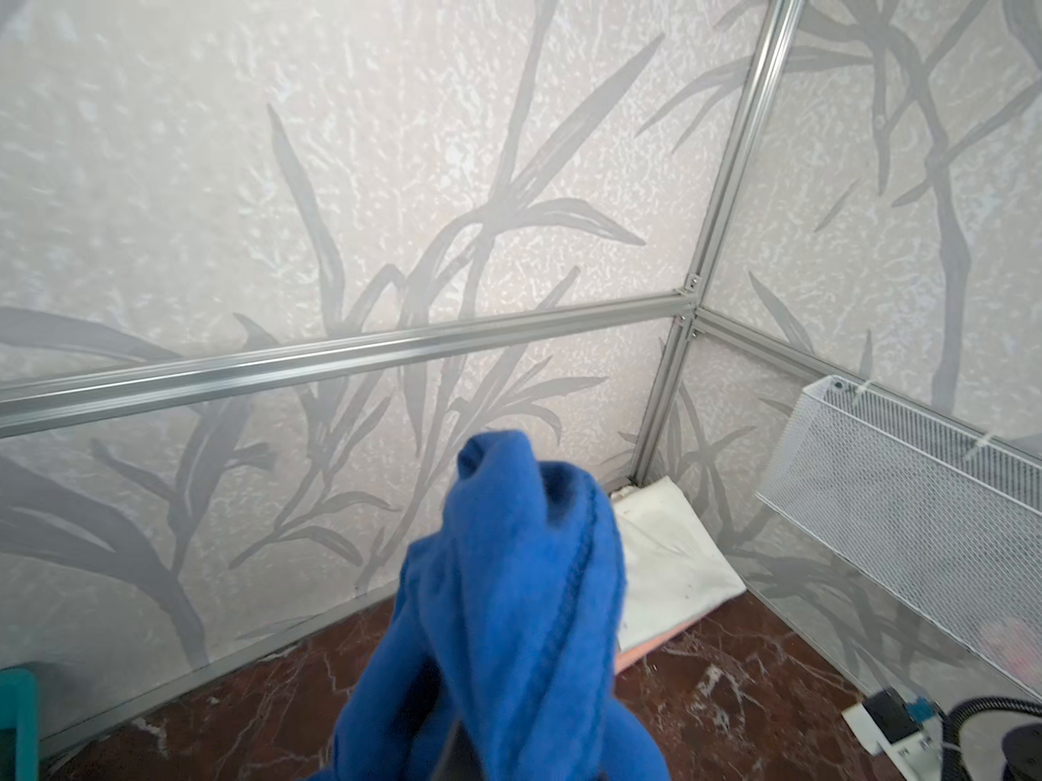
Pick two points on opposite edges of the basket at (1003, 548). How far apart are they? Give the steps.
Real span ≈ 20.4 cm
Opposite edges: (928, 618), (1013, 452)
Apparent span = sqrt((1013 - 928)^2 + (618 - 452)^2) = 186 px
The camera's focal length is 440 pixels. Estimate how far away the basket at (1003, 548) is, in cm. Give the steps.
Depth = focal length * real span / apparent span = 440 * 20.4 / 186 = 48.3 cm
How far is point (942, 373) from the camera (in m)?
0.554
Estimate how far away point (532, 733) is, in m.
0.063
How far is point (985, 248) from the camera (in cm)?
50.4
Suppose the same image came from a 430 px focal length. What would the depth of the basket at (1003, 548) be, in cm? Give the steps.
Depth = focal length * real span / apparent span = 430 * 20.4 / 186 = 47.2 cm
